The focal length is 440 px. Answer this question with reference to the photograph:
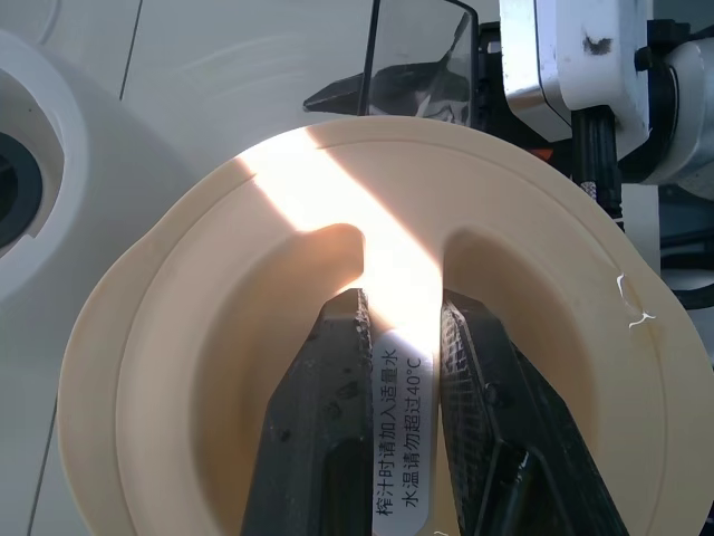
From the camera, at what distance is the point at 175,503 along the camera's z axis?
3.40 inches

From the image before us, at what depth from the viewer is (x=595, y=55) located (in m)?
0.11

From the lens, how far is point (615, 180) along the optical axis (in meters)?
0.12

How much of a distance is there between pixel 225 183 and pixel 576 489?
86 mm

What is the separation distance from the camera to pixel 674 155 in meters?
0.17

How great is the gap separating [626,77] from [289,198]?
0.09 metres

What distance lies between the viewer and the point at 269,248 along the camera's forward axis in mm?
98

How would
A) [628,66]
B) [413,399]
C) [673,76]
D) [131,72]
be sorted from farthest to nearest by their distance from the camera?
[131,72] > [673,76] > [628,66] > [413,399]

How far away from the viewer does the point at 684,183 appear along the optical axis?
0.19 metres

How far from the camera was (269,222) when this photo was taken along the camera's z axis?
9.9cm

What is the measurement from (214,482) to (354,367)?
45mm

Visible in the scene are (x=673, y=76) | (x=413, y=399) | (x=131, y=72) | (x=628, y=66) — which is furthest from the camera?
(x=131, y=72)

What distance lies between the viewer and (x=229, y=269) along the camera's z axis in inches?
3.79

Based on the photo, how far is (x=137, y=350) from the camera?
0.09 meters

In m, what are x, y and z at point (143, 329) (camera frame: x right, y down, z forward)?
(-0.044, 0.013, 0.093)

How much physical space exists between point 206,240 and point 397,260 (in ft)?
0.14

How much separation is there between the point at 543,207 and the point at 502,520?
66 mm

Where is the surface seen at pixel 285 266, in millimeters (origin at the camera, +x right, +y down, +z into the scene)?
(-16, -1, 101)

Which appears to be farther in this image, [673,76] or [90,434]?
[673,76]

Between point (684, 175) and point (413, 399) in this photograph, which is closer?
point (413, 399)

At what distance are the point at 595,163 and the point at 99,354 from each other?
0.13m

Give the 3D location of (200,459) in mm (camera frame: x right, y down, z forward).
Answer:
(-31, 39, 90)

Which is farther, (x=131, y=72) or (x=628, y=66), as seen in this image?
(x=131, y=72)
